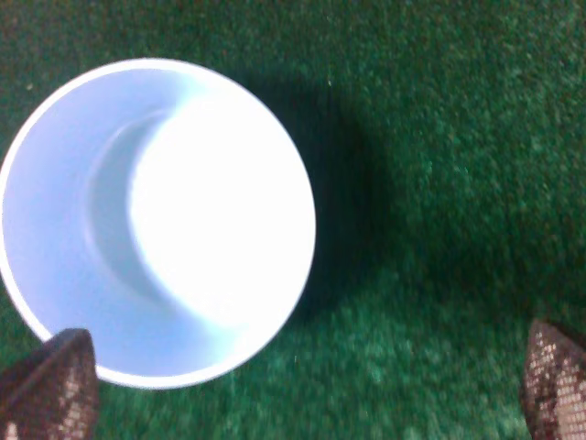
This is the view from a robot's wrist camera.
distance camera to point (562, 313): 10.3 in
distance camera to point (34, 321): 7.9 in
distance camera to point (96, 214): 9.9 in
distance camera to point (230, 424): 10.5 in
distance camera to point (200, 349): 8.7 in
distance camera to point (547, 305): 10.3 in
